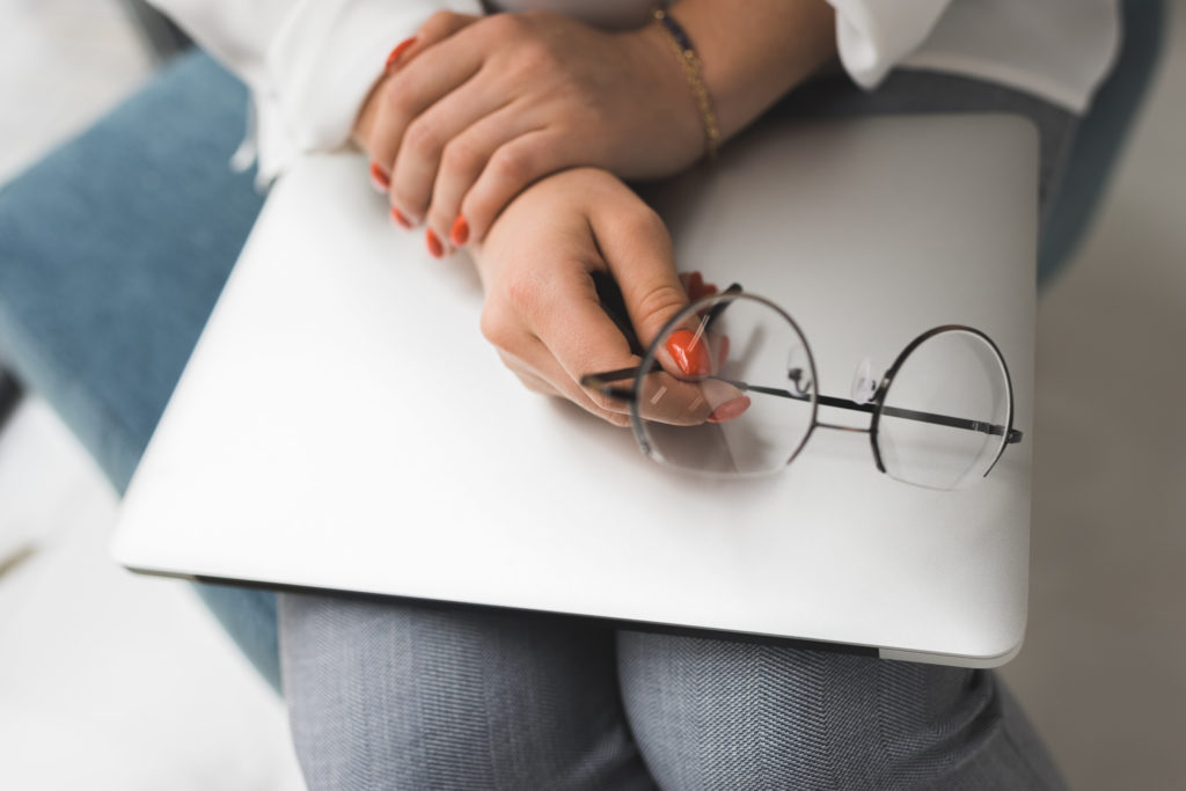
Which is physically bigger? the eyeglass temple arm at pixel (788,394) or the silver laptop The silver laptop
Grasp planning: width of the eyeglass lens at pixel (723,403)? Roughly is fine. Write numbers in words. Two inches
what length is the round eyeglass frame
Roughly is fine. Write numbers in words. Four inches
